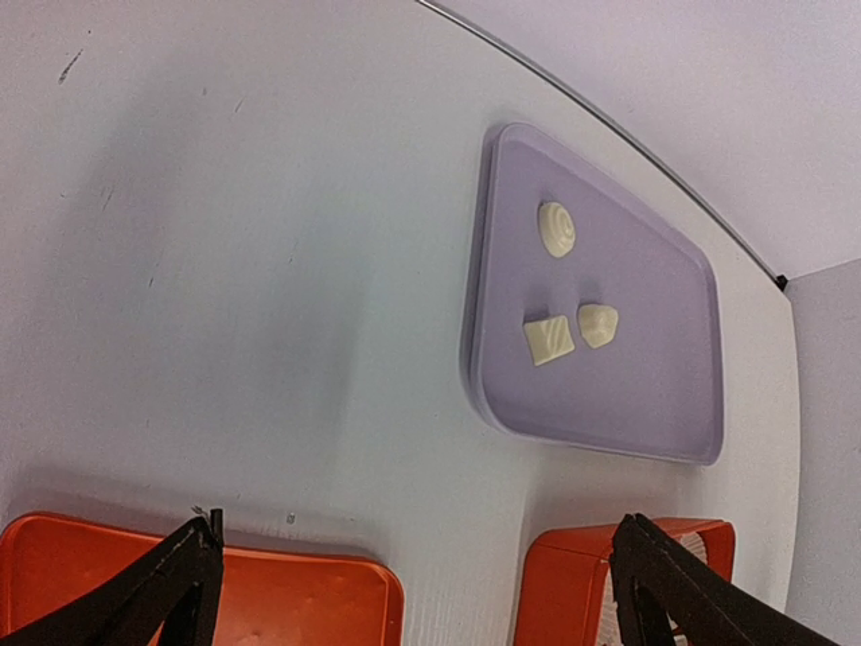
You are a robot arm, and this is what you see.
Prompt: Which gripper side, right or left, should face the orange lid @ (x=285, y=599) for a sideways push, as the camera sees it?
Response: Left.

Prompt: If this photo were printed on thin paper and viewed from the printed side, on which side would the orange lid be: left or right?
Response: Left.

